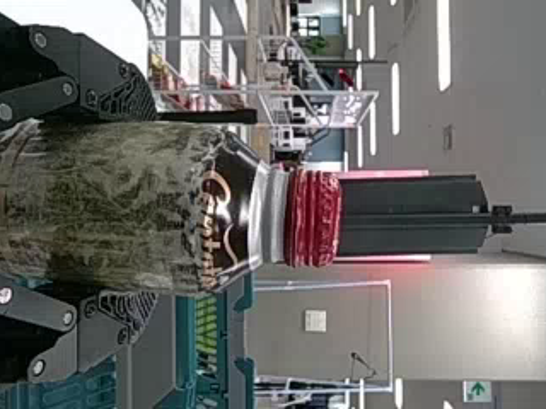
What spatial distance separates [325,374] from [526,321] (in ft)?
4.090

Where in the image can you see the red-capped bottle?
[104,205]

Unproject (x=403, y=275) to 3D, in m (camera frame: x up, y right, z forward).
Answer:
(-0.432, 0.797, 2.211)

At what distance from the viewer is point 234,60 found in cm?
560.0

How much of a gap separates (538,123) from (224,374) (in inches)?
112.41

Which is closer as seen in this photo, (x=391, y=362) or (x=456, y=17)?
(x=391, y=362)

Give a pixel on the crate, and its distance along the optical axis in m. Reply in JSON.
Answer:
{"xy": [241, 339], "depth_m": 0.582}

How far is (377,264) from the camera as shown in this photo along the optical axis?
2254 millimetres

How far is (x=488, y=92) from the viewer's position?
318.4cm

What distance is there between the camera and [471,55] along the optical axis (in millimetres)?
3523

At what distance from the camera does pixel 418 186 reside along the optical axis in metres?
1.556

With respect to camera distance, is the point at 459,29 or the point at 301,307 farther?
the point at 459,29

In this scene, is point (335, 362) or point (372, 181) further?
point (335, 362)

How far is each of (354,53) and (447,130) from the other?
3.177 metres

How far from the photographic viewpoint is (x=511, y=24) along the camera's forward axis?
289.1 centimetres

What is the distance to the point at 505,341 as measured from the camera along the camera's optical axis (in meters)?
2.122

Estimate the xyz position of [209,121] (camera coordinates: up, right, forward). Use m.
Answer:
(0.394, -0.301, 1.774)

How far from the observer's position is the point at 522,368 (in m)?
2.103

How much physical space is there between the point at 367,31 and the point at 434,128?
3037 millimetres
